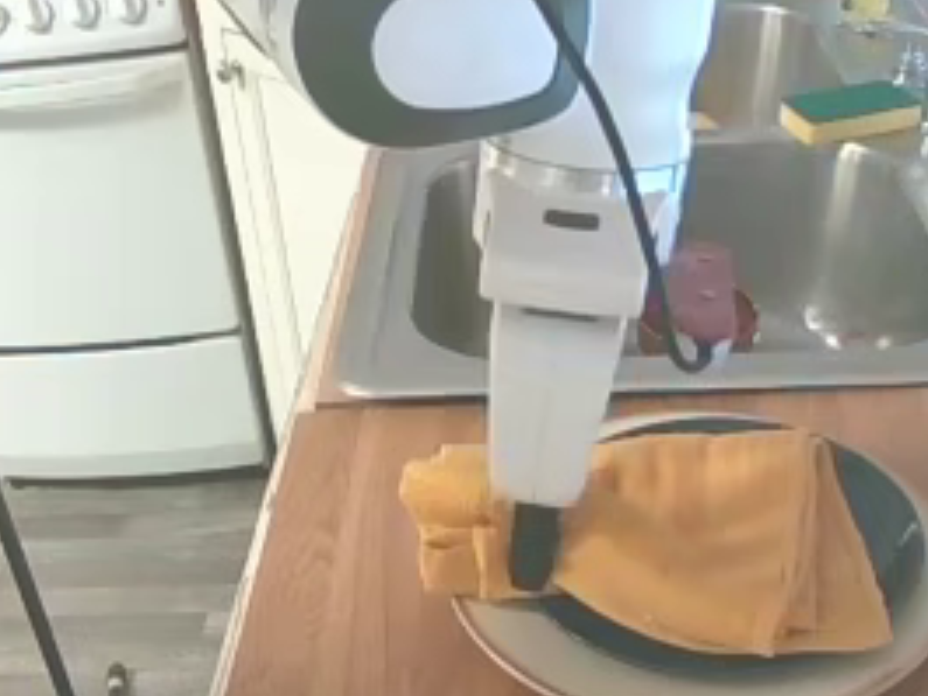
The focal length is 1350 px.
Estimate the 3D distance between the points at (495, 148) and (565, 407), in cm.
11.4
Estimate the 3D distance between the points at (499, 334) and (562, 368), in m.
0.028
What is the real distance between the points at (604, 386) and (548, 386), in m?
0.021
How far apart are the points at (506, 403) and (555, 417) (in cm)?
1.9
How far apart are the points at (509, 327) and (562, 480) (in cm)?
6.4
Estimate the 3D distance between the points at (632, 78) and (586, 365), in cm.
11.1
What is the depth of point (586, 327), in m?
0.516
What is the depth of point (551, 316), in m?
0.521
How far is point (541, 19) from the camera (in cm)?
48.1
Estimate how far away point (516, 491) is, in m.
0.534
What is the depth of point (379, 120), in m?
0.489
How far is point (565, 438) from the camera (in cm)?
52.0
